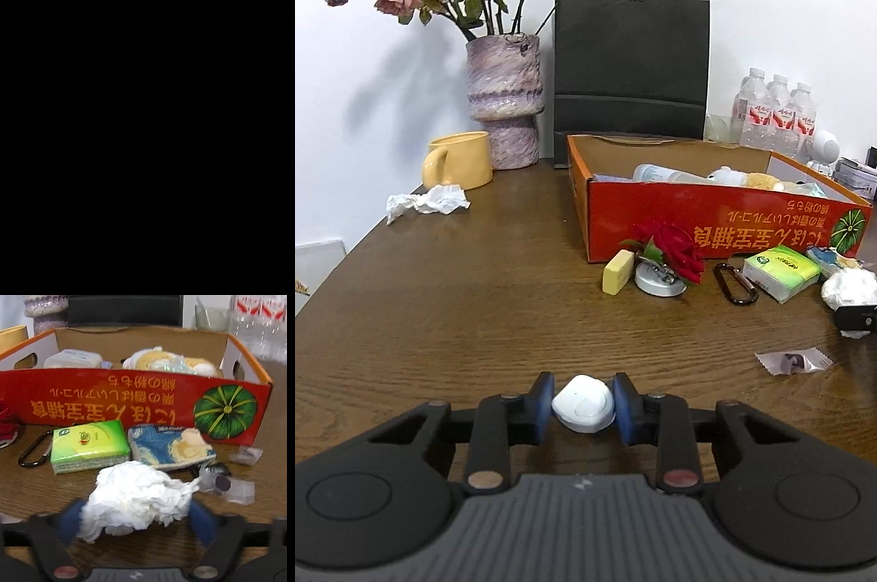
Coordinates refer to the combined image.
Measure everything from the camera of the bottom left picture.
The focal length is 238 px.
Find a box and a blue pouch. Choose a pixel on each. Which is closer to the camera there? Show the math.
Box: pixel (120, 404), depth: about 22.2 cm
Blue pouch: pixel (168, 446), depth: about 19.5 cm
Comparison: 19.5 < 22.2
Answer: blue pouch
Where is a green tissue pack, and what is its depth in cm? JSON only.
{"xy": [89, 446], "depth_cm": 19.5}
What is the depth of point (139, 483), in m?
0.128
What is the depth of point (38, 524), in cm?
8.1
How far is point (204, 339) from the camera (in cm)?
37.1
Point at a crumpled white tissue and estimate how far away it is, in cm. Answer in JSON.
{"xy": [136, 500], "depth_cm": 12.1}
